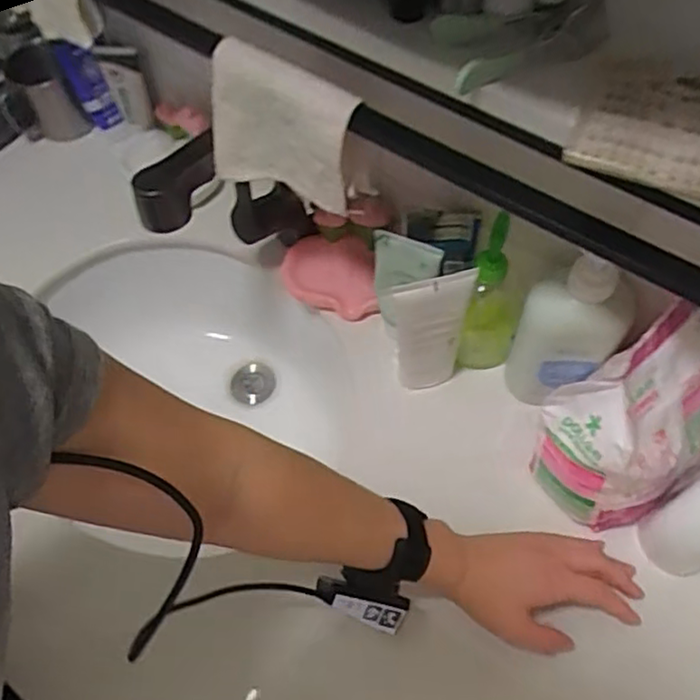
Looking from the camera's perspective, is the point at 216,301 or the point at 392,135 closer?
the point at 392,135

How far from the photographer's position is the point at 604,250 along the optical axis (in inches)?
14.95

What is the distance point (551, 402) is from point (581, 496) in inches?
3.89

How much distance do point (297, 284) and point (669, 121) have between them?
0.471 meters

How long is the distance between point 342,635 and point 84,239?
2.186 ft

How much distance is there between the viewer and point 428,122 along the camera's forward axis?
1.366 feet

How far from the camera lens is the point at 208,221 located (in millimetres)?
749

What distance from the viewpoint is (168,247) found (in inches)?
32.82

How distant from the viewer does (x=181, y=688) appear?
0.557 metres

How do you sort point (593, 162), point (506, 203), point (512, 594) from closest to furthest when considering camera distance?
point (593, 162)
point (506, 203)
point (512, 594)

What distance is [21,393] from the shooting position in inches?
10.30

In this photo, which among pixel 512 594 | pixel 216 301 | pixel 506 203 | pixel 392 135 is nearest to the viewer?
pixel 506 203

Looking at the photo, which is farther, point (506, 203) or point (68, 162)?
point (68, 162)

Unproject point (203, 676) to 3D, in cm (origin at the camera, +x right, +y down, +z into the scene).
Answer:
(-12.6, 28.1, 56.0)

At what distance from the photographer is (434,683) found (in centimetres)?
54.4

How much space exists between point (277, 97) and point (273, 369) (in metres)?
0.466

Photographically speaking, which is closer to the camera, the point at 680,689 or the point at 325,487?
the point at 325,487

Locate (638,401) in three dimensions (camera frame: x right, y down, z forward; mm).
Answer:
(210, 37, 473)

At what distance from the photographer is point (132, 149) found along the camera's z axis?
87.6 cm

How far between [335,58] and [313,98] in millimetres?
45

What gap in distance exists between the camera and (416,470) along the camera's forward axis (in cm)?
91.7

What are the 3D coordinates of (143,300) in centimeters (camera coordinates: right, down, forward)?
(-29.2, -7.0, 91.8)

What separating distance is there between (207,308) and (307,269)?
0.206 meters
